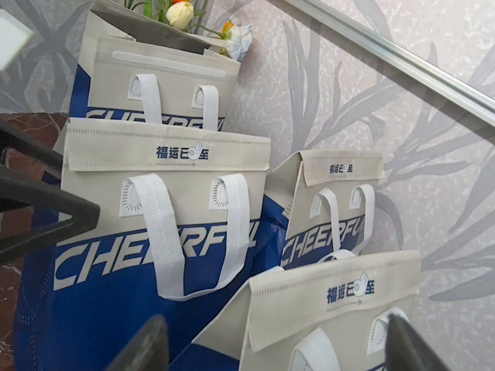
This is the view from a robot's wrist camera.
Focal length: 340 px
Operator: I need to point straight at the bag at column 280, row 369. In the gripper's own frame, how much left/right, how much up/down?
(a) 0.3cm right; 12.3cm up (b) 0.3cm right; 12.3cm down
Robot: b
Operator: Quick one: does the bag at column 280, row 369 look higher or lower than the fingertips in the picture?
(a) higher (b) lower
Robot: b
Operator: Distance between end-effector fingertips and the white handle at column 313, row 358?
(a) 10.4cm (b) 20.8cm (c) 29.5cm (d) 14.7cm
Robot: d
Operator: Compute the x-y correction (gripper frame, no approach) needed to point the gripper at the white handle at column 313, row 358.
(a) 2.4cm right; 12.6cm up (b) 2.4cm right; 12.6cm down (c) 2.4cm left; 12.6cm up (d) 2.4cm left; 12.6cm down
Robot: b
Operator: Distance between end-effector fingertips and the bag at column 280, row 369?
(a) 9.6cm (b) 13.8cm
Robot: b
